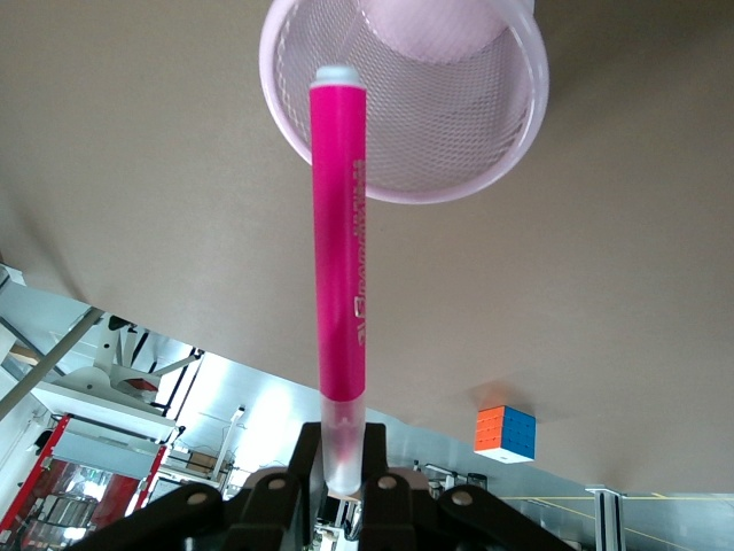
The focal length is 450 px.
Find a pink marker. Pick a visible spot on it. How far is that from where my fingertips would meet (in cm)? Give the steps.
Where the fingertips would meet: at (342, 448), depth ≈ 16.4 cm
Pink marker: at (342, 253), depth ≈ 10.7 cm
Forward = object depth - fingertip depth = 10.7 - 16.4 = -5.7 cm
Right of the fingertips ≈ 0.4 cm
Down from the fingertips ≈ -6.9 cm
Distance = sqrt(forward^2 + right^2 + down^2) = sqrt((-5.7)^2 + 0.4^2 + (-6.9)^2) = 9.0 cm
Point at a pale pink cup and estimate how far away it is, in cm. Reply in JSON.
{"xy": [459, 149], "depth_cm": 17.2}
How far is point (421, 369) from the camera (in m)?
0.56
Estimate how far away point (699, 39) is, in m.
0.19
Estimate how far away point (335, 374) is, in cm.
12.5
